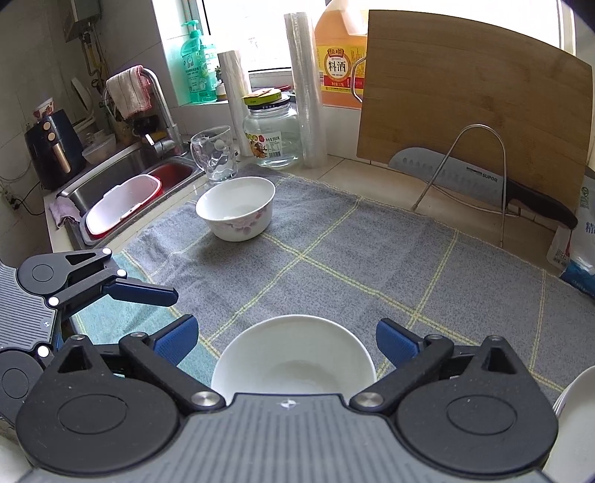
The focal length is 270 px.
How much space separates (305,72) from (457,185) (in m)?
0.301

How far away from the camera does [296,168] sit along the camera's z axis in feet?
1.704

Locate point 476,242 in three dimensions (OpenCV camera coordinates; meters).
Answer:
(0.256, -0.017, 0.313)

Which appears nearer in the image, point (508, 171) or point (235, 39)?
point (508, 171)

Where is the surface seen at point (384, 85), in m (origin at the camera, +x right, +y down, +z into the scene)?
(0.141, -0.247, 0.331)

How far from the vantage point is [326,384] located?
0.213 meters

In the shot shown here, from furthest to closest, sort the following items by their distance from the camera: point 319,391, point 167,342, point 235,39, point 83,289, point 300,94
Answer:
point 235,39
point 300,94
point 319,391
point 83,289
point 167,342

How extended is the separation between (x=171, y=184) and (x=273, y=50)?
46.3cm

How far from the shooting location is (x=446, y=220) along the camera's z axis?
352mm

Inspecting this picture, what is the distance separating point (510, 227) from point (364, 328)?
298 mm

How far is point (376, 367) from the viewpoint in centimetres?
22.7

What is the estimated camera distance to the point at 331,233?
0.365 metres

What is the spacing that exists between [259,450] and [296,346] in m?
0.181

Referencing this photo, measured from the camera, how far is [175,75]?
2.298 ft

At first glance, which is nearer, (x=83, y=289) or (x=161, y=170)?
(x=83, y=289)

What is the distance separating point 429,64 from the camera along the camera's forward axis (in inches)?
10.96

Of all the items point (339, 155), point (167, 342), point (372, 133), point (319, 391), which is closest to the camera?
point (167, 342)

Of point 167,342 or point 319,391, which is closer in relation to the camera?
point 167,342

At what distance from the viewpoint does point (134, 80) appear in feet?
1.753

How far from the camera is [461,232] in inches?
13.07

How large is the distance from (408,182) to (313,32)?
1.005 ft

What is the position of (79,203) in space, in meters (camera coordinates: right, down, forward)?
(-0.770, -0.190, 0.798)

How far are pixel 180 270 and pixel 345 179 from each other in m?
0.311
